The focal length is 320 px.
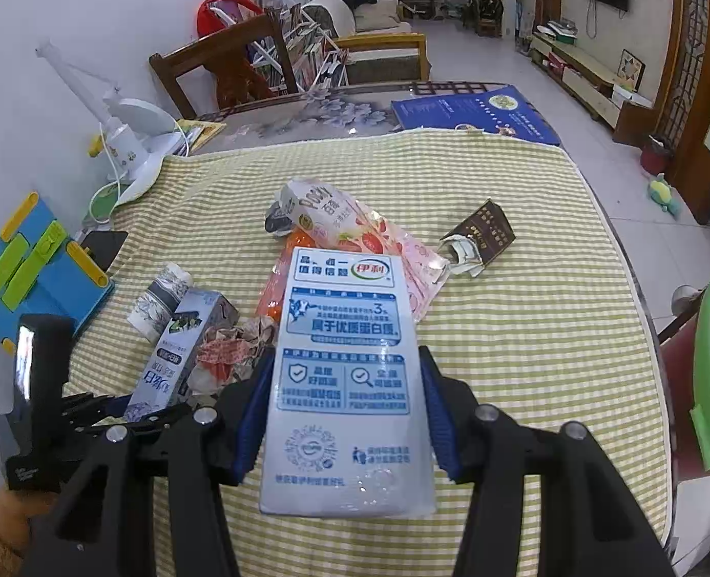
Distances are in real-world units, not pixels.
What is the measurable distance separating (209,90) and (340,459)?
104.8 cm

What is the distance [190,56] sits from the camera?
0.598m

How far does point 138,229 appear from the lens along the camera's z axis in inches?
15.26

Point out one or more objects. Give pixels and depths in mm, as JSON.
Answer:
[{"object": "white lamp", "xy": [132, 130], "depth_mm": 408}, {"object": "white-blue milk carton", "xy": [345, 377], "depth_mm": 97}, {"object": "phone", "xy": [104, 249], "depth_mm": 389}, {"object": "brown packet", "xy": [481, 239], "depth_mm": 285}, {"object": "Pocky box", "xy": [317, 208], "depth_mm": 245}, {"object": "wooden chair", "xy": [225, 63], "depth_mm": 695}]

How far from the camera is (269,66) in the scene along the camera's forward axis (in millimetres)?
854

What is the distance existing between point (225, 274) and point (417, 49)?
1905mm

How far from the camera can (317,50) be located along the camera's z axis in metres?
1.204

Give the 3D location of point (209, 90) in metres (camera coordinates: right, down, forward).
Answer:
(-0.449, -0.606, 0.760)

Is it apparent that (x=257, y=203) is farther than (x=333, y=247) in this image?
Yes

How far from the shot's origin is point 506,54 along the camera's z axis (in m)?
2.626

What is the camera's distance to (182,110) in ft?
2.212

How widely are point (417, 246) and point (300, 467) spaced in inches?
9.23

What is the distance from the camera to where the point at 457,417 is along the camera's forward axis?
7.8cm

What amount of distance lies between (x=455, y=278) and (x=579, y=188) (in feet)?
0.812

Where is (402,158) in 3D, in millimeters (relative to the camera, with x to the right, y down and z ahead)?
(65, -176, 402)

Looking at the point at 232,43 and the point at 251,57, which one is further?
the point at 251,57

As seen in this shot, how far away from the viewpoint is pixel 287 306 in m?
0.114
